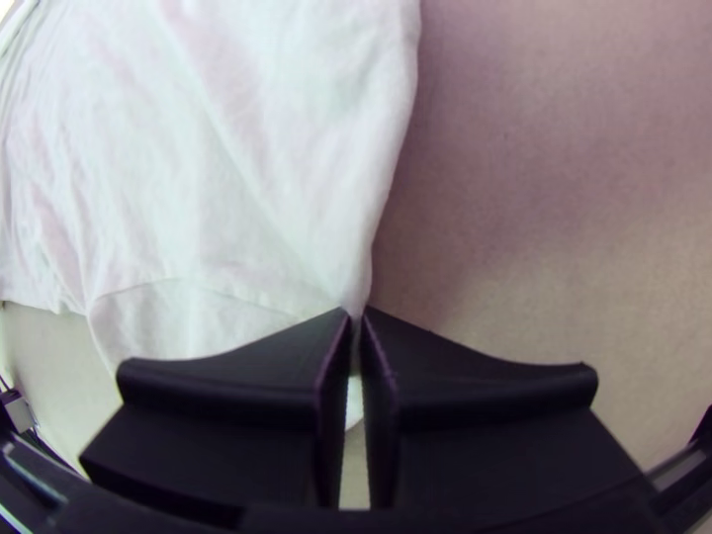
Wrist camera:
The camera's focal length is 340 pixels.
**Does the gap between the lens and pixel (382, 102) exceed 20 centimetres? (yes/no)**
no

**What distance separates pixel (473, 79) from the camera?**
About 10.8 centimetres from the camera.

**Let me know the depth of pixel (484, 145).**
I'd say 11.4 centimetres.

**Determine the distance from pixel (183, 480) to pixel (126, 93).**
Around 20.2 centimetres.

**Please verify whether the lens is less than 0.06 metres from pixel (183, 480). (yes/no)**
yes

